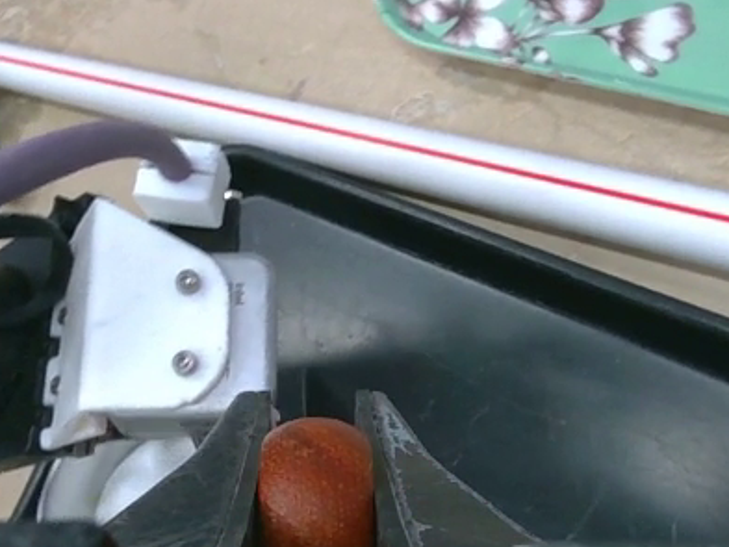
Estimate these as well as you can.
Point (663, 368) is farther from the camera than the red-brown rounded handle @ (314, 514) by 168 mm.
Looking through the camera, point (216, 76) is about 398 mm away.
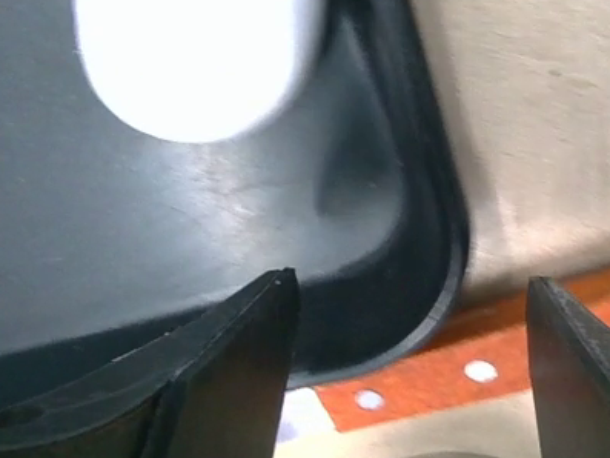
Point (367, 169) is farther from the camera than point (312, 34) by 26 mm.
Looking through the camera, point (549, 369) is about 112 mm away.
